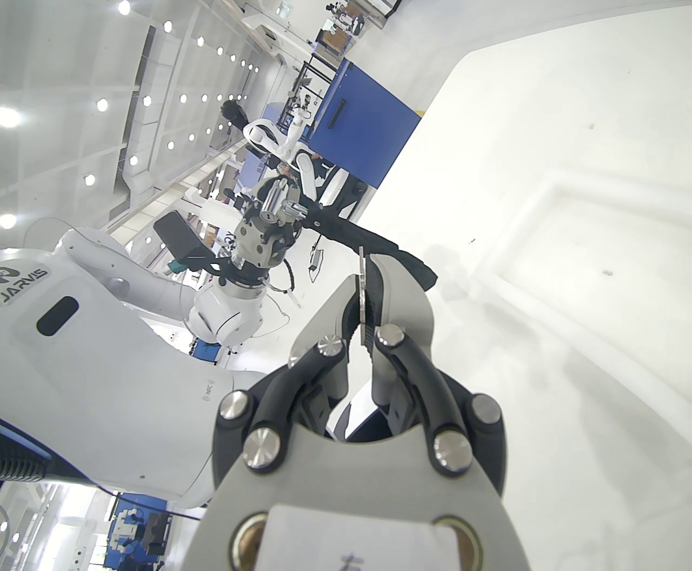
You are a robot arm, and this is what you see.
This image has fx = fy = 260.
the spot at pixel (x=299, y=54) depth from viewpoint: 18 ft.
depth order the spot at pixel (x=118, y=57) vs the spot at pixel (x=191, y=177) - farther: The spot at pixel (x=191, y=177).
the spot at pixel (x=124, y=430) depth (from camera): 1 ft.
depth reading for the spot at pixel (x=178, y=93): 15 ft.
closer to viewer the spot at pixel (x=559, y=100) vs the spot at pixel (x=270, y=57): The spot at pixel (x=559, y=100).
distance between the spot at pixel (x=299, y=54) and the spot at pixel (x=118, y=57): 12 ft.
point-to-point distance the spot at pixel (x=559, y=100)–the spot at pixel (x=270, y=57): 25 ft.
